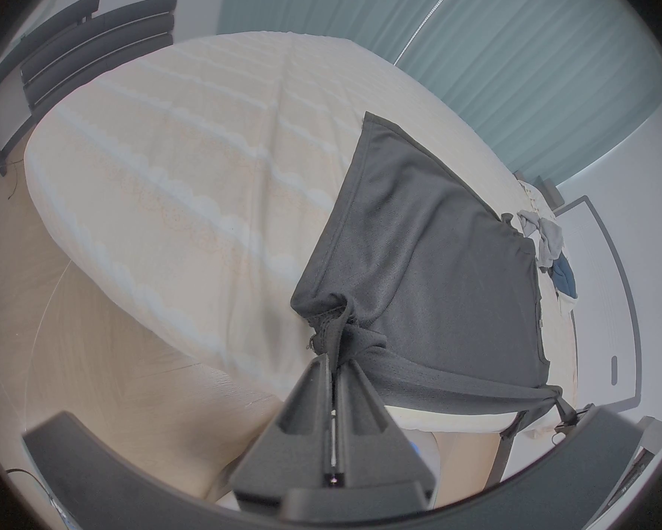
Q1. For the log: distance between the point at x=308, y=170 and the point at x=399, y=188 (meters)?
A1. 0.108 m

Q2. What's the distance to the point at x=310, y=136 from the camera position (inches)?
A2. 7.8 in

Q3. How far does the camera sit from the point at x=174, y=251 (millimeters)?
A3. 110 mm

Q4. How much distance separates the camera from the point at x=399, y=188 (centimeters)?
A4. 21.1 cm

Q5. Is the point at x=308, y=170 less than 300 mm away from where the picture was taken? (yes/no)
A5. yes

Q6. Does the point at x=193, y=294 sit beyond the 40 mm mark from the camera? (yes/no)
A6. yes

